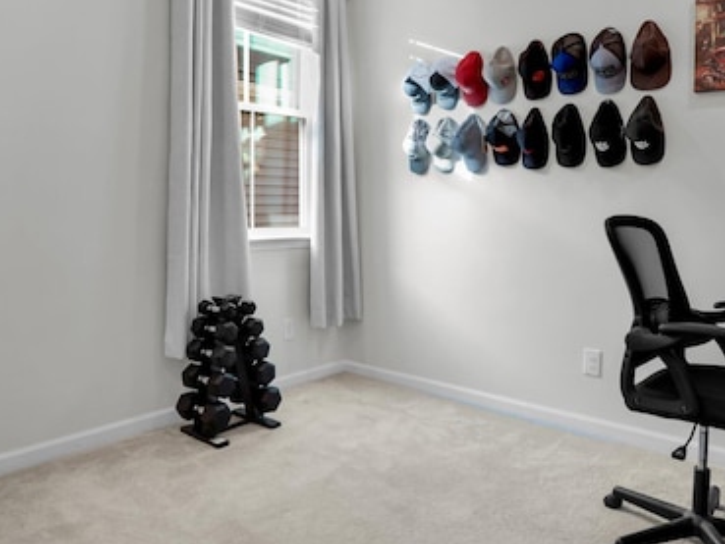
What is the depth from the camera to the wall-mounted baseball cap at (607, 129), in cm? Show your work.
Opposite edges: (602, 100), (610, 168)
Physical size across the line of sight ~ 30.5 cm
Size in the image = sqrt((610 - 602)**2 + (168 - 100)**2) = 68 px
Focal length ~ 630 px
Distance from the camera = focal length * physical size / size in the image = 630 * 30.5 / 68 = 282.6 cm
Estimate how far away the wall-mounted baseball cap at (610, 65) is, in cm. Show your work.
Opposite edges: (608, 26), (608, 95)
Physical size across the line of sight ~ 30.8 cm
Size in the image = 95 - 26 = 69 px
Distance from the camera = focal length * physical size / size in the image = 630 * 30.8 / 69 = 281.2 cm
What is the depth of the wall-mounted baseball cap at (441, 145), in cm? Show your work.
Opposite edges: (446, 116), (445, 173)
Physical size across the line of sight ~ 31.7 cm
Size in the image = sqrt((446 - 445)**2 + (173 - 116)**2) = 57 px
Distance from the camera = focal length * physical size / size in the image = 630 * 31.7 / 57 = 350.4 cm
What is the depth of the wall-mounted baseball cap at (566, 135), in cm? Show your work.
Opposite edges: (564, 104), (575, 167)
Physical size across the line of sight ~ 30.1 cm
Size in the image = sqrt((575 - 564)**2 + (167 - 104)**2) = 64 px
Distance from the camera = focal length * physical size / size in the image = 630 * 30.1 / 64 = 296.3 cm
